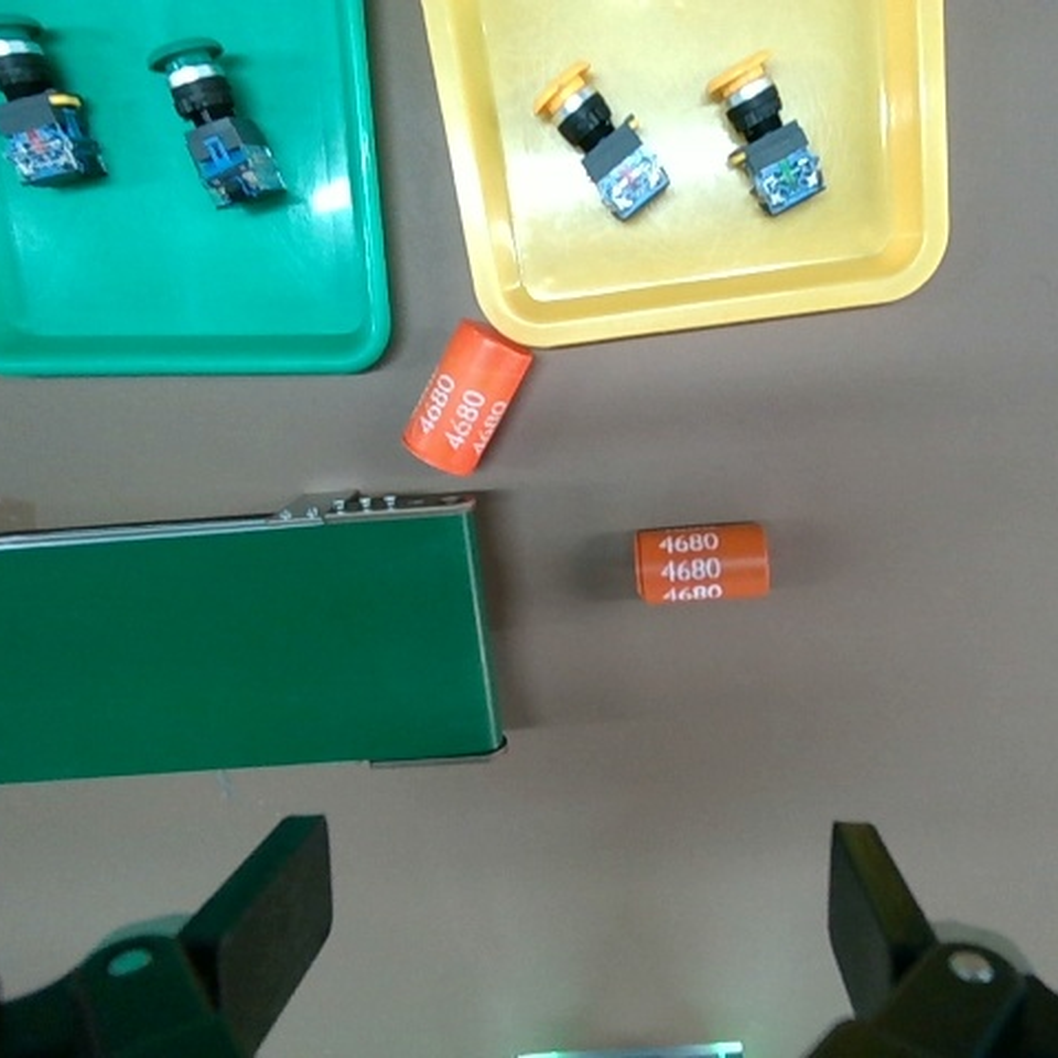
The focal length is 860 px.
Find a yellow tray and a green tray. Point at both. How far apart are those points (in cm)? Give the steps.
Yellow tray: pixel (684, 243), depth ~ 49.6 cm
Green tray: pixel (155, 289), depth ~ 50.0 cm
Difference across the image ~ 31.3 cm
Depth difference = 50.0 - 49.6 = 0.4 cm
Total distance = sqrt(difference across the image**2 + depth difference**2) = sqrt(31.3**2 + 0.4**2) = 31.3 cm
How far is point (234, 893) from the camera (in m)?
0.122
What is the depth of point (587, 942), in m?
0.638
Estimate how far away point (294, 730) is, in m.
0.504
